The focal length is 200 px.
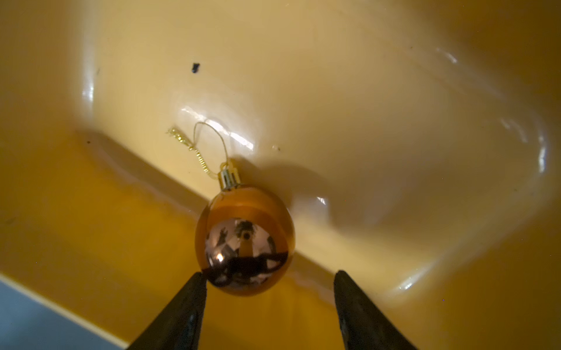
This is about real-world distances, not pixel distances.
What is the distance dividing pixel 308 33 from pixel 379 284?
13.9cm

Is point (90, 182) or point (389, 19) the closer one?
point (389, 19)

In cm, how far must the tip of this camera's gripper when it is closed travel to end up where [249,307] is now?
2.6

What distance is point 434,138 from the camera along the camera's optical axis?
8.6 cm

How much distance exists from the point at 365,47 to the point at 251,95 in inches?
1.97

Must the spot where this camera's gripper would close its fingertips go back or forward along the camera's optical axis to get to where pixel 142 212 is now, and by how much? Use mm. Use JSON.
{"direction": "forward", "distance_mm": 21}

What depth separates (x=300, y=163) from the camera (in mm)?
102

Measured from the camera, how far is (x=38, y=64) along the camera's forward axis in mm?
90

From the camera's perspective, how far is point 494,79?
7.6cm

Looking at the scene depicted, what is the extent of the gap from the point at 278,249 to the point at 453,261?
0.10 m

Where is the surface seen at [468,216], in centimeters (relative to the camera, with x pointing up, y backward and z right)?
(-2.1, -9.8, 9.8)

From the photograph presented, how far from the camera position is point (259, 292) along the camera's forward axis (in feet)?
0.30

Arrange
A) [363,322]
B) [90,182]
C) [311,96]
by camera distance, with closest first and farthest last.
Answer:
[363,322] < [311,96] < [90,182]

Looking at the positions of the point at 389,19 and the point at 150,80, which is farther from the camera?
the point at 150,80

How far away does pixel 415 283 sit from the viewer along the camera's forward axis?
0.386 ft

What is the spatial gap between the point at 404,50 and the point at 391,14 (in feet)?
0.04

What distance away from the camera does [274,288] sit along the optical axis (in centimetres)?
12.1

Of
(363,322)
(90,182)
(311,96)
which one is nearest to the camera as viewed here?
(363,322)

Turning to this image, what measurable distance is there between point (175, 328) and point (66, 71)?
12.3 cm

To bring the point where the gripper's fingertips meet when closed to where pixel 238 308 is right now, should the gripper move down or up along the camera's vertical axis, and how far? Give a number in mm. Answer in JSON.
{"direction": "down", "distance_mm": 17}

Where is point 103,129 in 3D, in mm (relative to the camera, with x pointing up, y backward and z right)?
(23, -113, -96)

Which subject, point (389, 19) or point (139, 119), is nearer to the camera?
point (389, 19)

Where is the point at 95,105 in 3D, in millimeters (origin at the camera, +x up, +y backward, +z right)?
(34, -108, -96)

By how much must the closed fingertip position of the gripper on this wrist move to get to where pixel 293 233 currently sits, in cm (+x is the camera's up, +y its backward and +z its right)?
(2.1, -0.5, 1.1)

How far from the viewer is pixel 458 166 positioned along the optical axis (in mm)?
90

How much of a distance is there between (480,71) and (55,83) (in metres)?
0.19

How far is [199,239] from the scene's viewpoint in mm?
90
